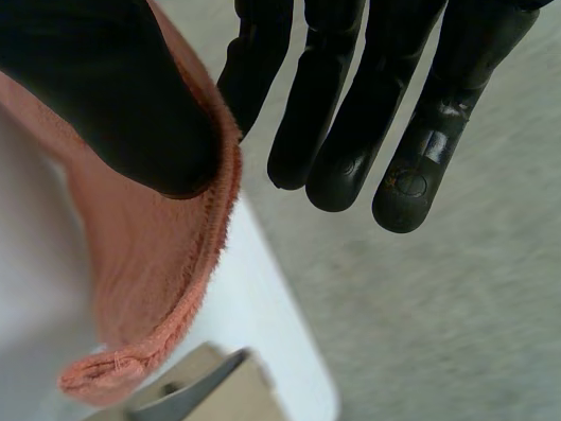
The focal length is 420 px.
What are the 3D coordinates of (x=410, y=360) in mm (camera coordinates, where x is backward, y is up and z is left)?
(-707, -255, -222)

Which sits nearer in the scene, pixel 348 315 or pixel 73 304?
pixel 73 304

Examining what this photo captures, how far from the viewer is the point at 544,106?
0.591 meters

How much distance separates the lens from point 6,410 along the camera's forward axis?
1.042 feet

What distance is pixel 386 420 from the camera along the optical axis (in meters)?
0.735

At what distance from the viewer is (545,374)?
624 millimetres

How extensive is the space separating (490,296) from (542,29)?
389mm

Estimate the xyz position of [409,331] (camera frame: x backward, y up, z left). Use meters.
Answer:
(-0.703, -0.204, -0.218)

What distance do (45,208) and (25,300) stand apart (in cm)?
10.3

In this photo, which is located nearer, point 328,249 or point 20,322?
point 20,322

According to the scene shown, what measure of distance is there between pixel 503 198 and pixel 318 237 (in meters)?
0.299

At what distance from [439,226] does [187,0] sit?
63.1 cm

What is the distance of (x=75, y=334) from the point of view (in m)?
0.392

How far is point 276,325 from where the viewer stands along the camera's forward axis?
696 millimetres

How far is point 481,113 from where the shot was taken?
0.624 metres

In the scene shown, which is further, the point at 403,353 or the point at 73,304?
the point at 403,353

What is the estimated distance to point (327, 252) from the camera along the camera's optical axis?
2.458 ft

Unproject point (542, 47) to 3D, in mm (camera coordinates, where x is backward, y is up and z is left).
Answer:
(-585, 226, -362)

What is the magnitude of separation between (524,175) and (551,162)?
3.8cm

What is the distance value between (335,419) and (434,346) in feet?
0.796

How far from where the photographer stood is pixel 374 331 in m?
0.728
